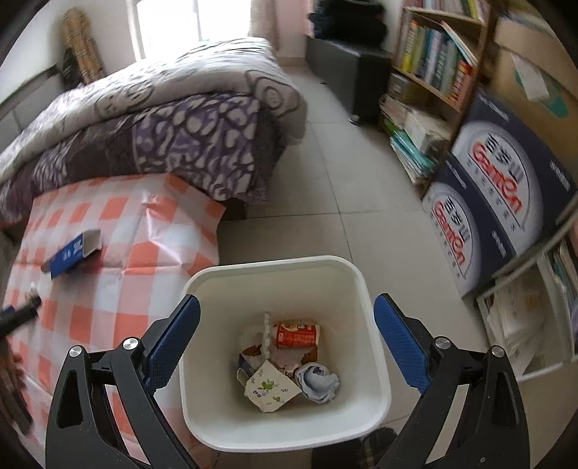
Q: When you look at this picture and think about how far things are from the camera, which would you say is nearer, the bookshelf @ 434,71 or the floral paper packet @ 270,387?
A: The floral paper packet
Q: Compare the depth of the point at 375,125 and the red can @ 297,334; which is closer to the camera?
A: The red can @ 297,334
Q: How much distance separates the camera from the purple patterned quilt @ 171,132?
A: 15in
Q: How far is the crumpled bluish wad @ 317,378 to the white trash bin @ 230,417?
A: 6in
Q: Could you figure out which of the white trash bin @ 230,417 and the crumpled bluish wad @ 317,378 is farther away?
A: The crumpled bluish wad
